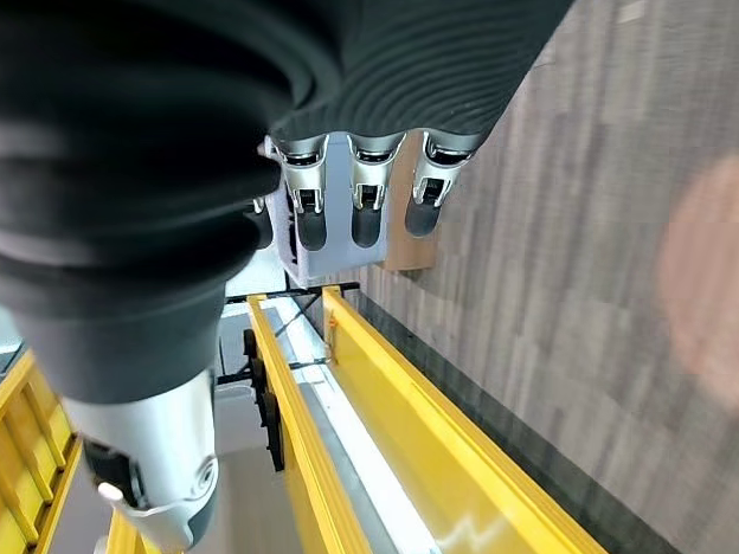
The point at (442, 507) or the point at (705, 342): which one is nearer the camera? the point at (705, 342)
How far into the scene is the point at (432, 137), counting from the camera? 0.114 metres
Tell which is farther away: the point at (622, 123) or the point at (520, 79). the point at (622, 123)
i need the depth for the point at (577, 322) 0.638 metres
